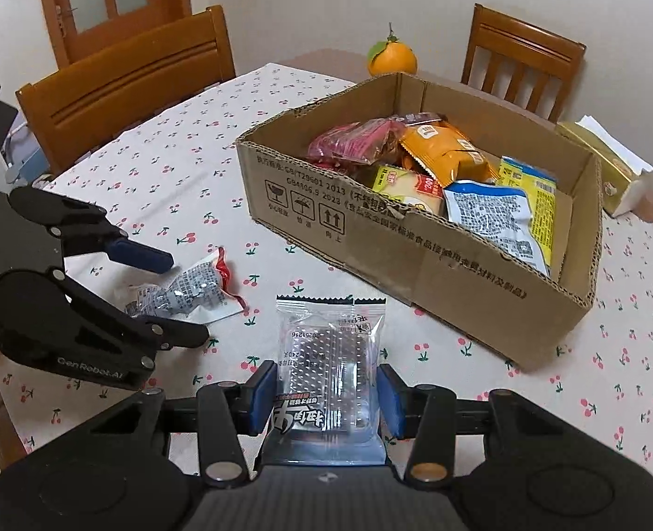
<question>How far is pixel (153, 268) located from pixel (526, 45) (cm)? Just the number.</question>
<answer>118.5</answer>
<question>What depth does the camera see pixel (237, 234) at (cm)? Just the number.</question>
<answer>28.0</answer>
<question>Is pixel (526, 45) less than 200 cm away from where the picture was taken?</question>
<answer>yes</answer>
